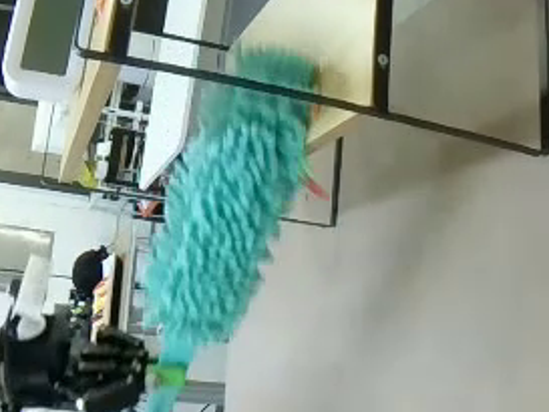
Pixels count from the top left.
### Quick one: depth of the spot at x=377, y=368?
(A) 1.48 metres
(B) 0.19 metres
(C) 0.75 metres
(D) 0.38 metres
C

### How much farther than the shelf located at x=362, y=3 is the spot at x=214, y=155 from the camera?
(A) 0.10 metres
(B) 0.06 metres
A

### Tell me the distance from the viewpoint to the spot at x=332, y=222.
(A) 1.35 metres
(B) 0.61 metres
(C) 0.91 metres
C

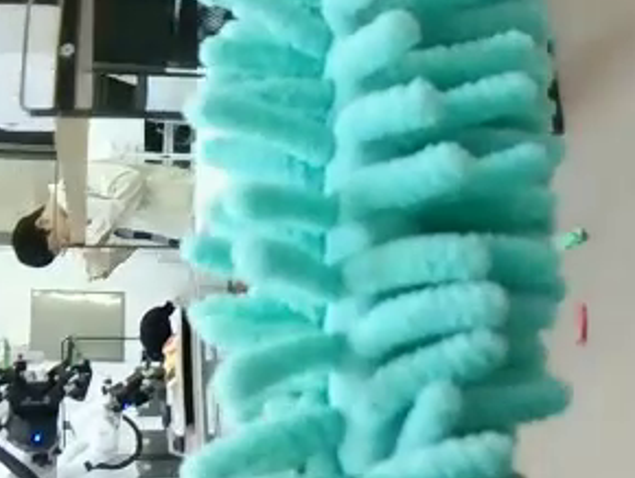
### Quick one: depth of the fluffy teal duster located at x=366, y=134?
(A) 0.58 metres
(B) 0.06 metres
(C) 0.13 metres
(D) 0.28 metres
C

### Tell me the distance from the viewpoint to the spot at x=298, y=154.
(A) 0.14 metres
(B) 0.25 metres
A

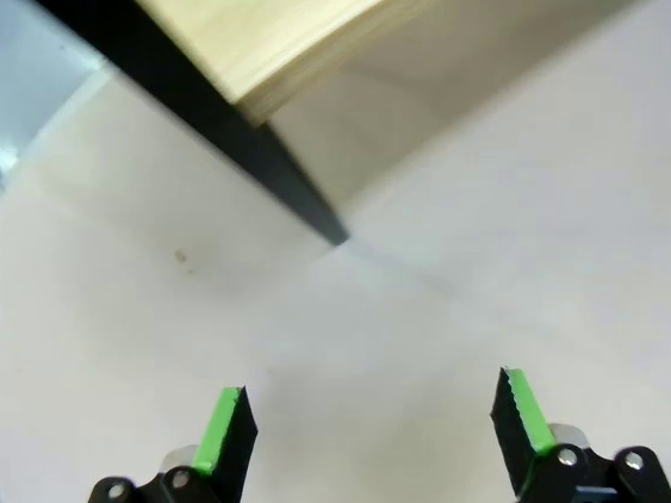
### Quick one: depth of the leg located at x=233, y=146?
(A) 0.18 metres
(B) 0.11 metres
B

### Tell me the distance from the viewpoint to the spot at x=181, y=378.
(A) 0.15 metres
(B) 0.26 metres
B

